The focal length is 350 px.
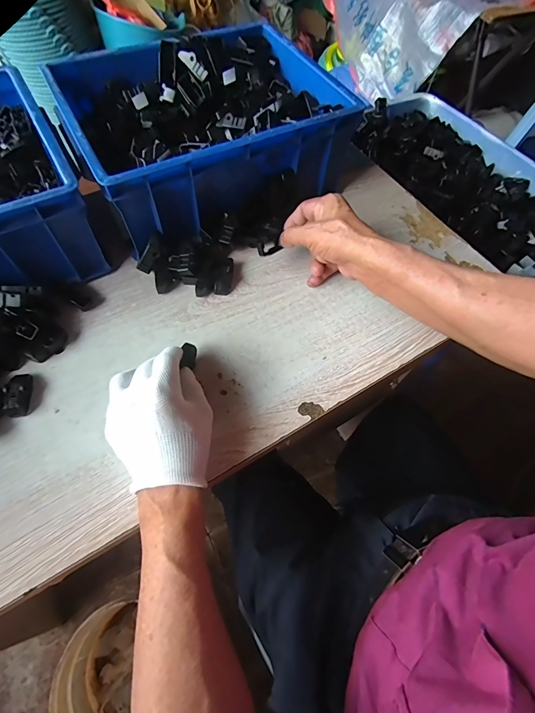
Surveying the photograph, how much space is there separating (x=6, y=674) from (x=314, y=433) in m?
0.966

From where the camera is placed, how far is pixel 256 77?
50.0 centimetres

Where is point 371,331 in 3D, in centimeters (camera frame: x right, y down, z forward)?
(12.9, -3.1, 43.4)

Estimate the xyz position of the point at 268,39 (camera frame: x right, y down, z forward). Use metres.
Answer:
(0.001, -0.477, 0.526)

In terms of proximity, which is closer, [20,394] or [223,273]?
[20,394]

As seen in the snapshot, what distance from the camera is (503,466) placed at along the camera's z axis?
3.751ft

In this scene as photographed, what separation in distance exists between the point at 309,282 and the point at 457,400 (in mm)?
954

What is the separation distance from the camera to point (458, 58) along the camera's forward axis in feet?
5.339

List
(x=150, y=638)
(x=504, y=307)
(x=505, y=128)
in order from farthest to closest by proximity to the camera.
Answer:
(x=505, y=128)
(x=504, y=307)
(x=150, y=638)

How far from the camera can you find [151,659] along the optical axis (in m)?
0.250

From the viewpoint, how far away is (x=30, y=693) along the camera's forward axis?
2.690 feet

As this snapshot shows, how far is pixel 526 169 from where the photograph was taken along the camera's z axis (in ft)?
2.308

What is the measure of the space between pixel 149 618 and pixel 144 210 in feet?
1.294

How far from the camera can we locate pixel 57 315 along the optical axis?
1.403 feet

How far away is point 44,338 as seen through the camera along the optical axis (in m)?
0.383

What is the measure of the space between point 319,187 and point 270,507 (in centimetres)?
47.9

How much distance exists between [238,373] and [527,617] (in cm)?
30.3

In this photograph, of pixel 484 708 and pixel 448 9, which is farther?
pixel 448 9

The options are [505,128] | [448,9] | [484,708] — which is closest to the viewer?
[484,708]

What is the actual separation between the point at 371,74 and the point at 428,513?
1.447m

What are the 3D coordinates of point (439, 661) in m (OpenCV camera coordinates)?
(0.113, 0.202, 0.231)

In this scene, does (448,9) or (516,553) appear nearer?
(516,553)

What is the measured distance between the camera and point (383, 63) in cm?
118.5
